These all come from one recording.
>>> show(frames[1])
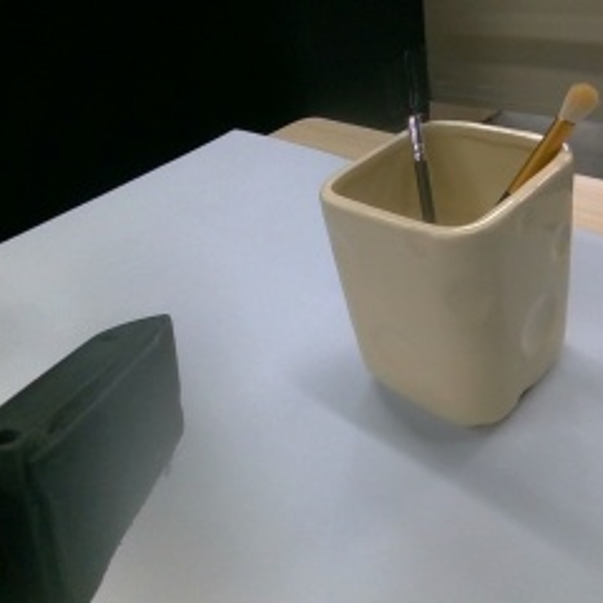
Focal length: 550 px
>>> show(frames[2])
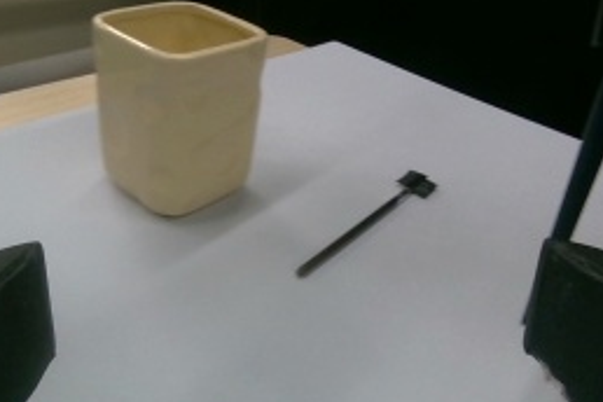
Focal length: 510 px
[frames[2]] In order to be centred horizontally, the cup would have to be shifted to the right.
